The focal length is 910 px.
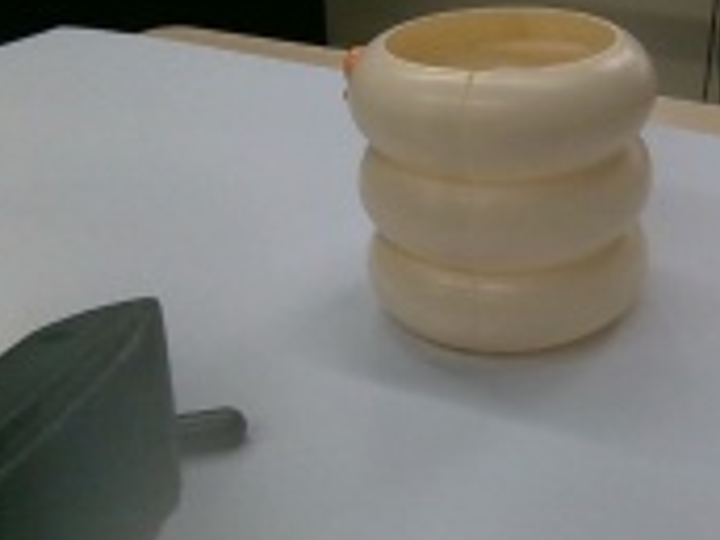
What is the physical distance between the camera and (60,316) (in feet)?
1.203

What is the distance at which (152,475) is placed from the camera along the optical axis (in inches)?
3.45

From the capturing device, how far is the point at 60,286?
1.281 ft

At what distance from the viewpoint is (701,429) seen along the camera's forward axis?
26.3 centimetres

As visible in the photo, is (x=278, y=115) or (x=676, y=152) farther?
(x=278, y=115)

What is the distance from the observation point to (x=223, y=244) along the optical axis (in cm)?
40.8

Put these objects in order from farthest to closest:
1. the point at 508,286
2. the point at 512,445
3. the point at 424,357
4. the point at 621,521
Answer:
the point at 424,357, the point at 508,286, the point at 512,445, the point at 621,521

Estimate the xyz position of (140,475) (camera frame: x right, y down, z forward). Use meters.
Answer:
(-0.019, 0.018, 0.085)

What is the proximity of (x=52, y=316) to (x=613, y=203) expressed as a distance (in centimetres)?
21.6

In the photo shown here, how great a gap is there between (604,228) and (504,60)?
8.5cm

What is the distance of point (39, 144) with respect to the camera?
537mm

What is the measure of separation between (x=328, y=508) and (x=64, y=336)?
7.26 inches

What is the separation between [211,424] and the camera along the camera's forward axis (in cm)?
28.3

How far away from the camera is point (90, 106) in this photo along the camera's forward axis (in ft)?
1.931

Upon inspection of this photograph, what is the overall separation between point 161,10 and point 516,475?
1159 mm

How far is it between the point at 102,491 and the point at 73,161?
0.457 meters

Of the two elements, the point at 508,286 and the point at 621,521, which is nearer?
the point at 621,521

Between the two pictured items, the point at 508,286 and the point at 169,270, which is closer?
the point at 508,286

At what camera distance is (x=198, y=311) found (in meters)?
0.361

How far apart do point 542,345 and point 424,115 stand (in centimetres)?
8.7

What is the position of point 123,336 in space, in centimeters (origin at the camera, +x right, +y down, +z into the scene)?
(-2.0, 0.6, 8.4)

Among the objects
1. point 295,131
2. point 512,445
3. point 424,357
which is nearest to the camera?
point 512,445

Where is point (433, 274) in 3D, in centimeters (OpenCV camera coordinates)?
(2.5, 0.1, 30.3)
